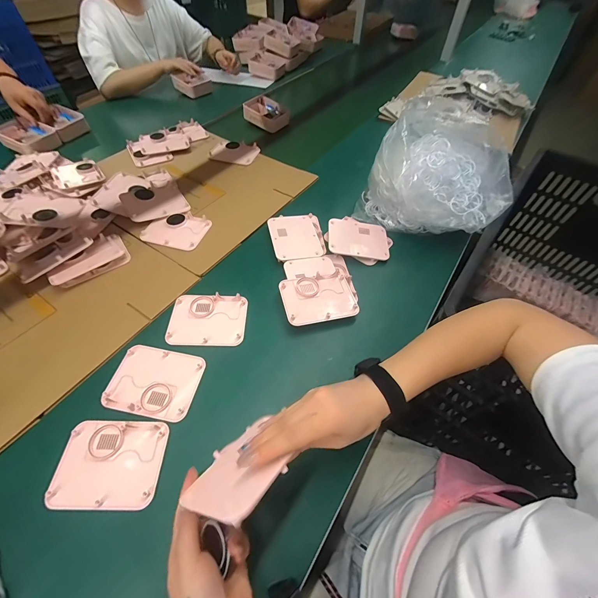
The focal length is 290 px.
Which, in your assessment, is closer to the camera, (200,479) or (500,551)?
(500,551)

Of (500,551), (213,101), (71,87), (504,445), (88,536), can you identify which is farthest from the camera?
(71,87)

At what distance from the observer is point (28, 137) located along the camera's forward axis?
0.78 metres

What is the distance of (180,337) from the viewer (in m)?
0.47

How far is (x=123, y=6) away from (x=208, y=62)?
0.33 metres

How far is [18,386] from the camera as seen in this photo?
0.42 metres

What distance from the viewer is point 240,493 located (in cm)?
24.0

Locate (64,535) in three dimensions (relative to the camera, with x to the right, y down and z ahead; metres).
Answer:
(-0.264, 0.266, 0.323)

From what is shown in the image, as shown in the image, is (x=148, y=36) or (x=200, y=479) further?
(x=148, y=36)

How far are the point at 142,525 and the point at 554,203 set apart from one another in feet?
3.61

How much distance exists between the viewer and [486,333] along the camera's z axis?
0.32 m

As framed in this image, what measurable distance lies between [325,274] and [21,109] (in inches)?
38.32

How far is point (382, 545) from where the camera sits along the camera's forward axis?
0.38 metres

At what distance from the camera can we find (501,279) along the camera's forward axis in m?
0.88

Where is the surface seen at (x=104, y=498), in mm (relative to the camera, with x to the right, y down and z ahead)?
(-233, 239, 345)

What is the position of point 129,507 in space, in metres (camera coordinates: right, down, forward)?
(-0.201, 0.247, 0.341)

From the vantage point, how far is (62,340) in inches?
18.40

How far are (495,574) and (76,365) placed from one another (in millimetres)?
549

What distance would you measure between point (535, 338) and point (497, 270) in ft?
2.34

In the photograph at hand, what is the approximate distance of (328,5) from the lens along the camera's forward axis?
1783 millimetres

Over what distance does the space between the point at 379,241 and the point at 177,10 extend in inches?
52.69

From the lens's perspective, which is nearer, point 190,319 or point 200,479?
point 200,479

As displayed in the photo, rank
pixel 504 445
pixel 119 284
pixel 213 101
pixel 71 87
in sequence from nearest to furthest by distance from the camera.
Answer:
1. pixel 119 284
2. pixel 504 445
3. pixel 213 101
4. pixel 71 87
